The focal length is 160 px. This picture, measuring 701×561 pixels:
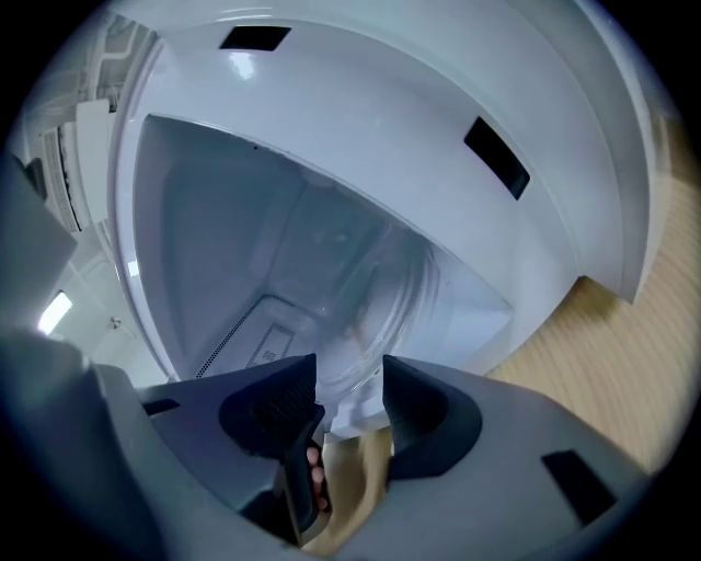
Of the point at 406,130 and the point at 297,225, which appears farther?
the point at 297,225

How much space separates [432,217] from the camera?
0.133 feet

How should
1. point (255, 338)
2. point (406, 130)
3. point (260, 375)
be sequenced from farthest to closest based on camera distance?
point (255, 338) → point (260, 375) → point (406, 130)

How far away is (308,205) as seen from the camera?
0.941ft

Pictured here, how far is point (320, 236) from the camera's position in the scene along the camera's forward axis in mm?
316

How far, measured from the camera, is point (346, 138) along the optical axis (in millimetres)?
34

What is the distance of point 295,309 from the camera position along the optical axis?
1.271ft

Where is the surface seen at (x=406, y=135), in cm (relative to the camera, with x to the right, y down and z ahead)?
(1.4, -3.5, 3.2)

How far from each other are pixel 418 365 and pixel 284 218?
30.8 cm

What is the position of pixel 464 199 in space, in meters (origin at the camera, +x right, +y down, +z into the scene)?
(0.031, -0.021, 0.037)

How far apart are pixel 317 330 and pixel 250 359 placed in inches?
6.15

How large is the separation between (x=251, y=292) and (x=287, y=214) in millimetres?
174

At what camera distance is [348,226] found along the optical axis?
0.31 m

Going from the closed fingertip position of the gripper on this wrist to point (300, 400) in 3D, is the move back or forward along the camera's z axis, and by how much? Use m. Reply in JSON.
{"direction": "back", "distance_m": 0.029}

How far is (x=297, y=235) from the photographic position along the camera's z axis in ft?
1.03

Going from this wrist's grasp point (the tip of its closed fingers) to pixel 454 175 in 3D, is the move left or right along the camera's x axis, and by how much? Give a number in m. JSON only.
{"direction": "right", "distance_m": 0.034}

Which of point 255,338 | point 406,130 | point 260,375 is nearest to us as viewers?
point 406,130

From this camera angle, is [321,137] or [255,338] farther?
[255,338]

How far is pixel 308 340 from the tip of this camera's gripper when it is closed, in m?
0.28

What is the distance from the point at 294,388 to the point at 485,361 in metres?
0.10

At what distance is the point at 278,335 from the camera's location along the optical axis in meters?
0.34

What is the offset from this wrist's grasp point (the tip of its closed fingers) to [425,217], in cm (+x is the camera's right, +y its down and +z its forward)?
(2.8, -6.9, -6.6)

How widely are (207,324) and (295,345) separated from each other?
18.5cm

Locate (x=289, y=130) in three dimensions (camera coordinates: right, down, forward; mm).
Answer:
(-15, -38, 33)

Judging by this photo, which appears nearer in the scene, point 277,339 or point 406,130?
point 406,130

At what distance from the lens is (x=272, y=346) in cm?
30.9

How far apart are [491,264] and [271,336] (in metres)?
0.37
